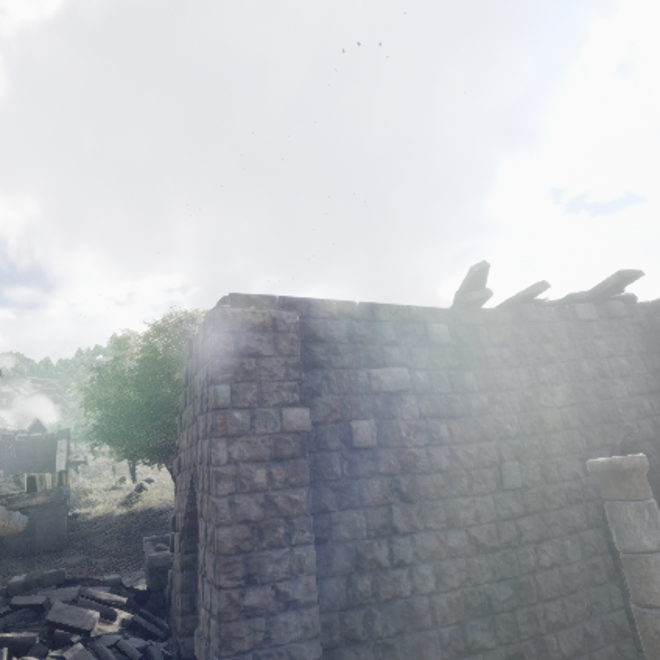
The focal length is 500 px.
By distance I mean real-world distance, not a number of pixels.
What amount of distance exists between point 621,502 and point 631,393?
226 inches

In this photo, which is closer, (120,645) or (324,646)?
(324,646)

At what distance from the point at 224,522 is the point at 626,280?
32.2 feet

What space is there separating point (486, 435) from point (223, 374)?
4788mm

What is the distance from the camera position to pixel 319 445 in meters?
7.49

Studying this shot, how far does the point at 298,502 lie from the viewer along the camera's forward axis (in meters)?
6.78

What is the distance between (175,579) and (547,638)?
7667mm

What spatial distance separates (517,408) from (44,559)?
21629 millimetres

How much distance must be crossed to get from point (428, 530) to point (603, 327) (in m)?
6.12

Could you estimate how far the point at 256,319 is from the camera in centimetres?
720

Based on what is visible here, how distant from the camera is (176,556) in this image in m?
11.3

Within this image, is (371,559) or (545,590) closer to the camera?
(371,559)

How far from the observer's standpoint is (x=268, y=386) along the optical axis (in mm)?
7021

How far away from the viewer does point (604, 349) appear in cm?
1080

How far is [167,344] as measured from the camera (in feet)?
71.5

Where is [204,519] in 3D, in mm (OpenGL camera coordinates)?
(-1759, -2612, -6874)

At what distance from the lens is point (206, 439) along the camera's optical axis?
7.02 m

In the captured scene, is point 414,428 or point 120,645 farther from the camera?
point 120,645

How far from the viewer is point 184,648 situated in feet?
32.6

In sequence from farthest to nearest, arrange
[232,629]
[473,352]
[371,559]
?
[473,352], [371,559], [232,629]

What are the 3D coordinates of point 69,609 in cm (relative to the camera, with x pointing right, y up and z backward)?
(-620, -661, -1160)

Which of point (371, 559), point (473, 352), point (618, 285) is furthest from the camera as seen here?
point (618, 285)

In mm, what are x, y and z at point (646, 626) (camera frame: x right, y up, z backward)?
(3186, -3013, -5512)
